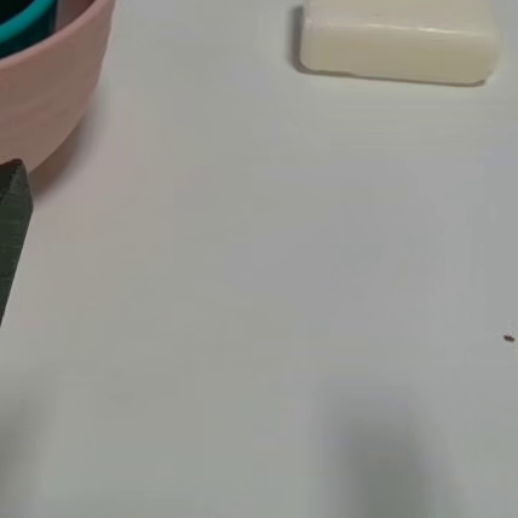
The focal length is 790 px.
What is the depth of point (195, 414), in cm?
22.1
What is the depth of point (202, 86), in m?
0.34
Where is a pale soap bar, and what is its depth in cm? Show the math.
Pixel: (399, 24)
Endpoints: (304, 18), (499, 34)
Size in pixels = sqrt((499 - 304)^2 + (34 - 18)^2) = 196 px
True size: about 8.4 cm
Depth = focal length * true size / size in pixels = 790 * 8.4 / 196 = 33.9 cm
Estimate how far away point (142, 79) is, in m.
0.34
